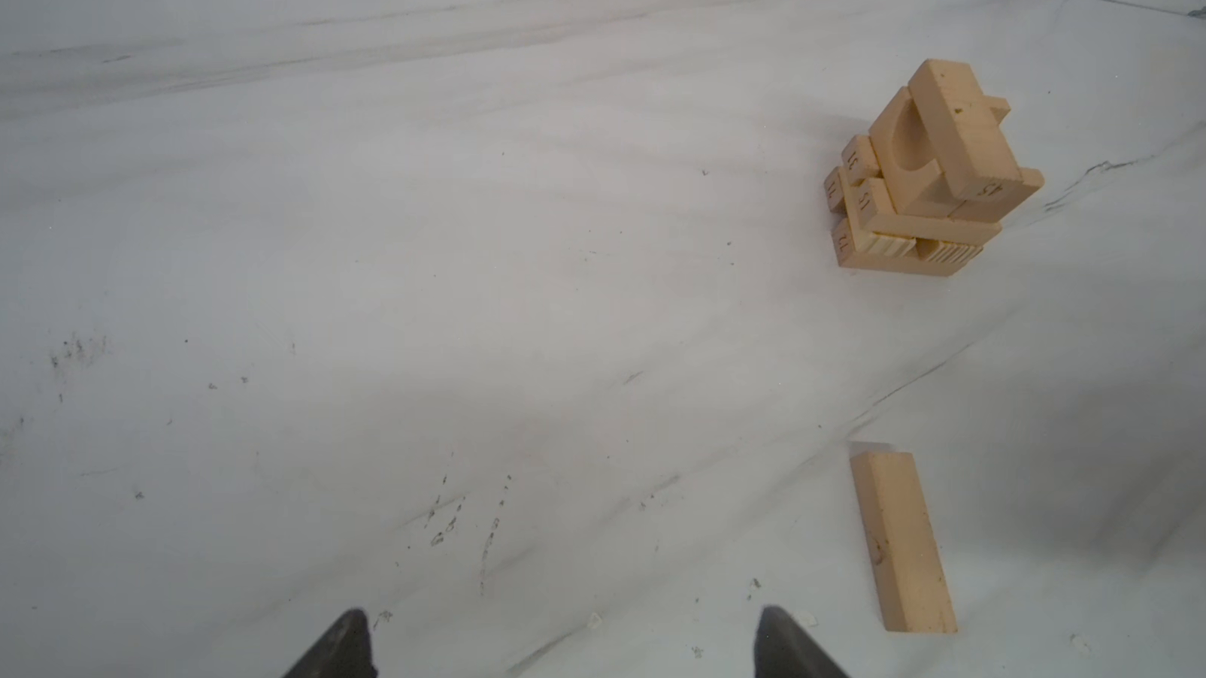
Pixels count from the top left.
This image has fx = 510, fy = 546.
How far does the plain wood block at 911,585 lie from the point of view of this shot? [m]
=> 0.226 metres
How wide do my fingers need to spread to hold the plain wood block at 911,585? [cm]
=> 2.9 centimetres
